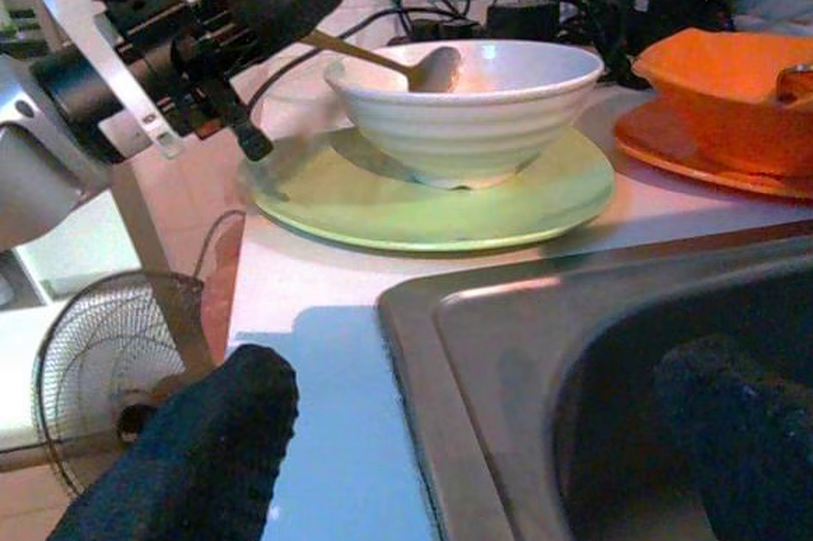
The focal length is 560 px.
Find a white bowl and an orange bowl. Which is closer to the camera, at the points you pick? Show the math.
White bowl: pixel (468, 137), depth: about 27.8 cm
Orange bowl: pixel (735, 137), depth: about 31.2 cm
Comparison: 27.8 < 31.2
Closer to the camera: white bowl
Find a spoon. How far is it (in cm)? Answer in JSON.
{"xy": [434, 74], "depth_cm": 36.6}
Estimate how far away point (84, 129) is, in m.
0.241
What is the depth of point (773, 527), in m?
0.072
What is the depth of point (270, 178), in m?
0.346
